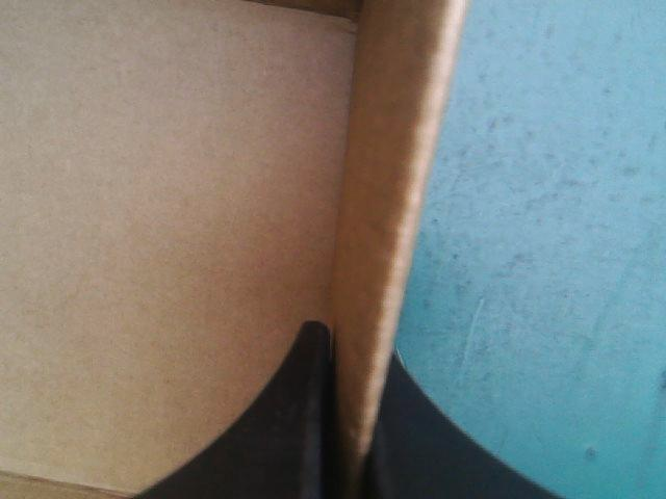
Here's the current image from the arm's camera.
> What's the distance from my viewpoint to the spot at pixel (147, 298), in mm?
That's 172 mm.
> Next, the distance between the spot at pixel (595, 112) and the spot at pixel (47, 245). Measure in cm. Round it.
I'd say 19 cm.
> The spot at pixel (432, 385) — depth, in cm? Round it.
Close to 19 cm.
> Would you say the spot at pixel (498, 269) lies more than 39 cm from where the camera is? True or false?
False.
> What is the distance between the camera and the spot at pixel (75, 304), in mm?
It's 174 mm away.
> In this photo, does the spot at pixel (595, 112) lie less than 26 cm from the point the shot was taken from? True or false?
True.
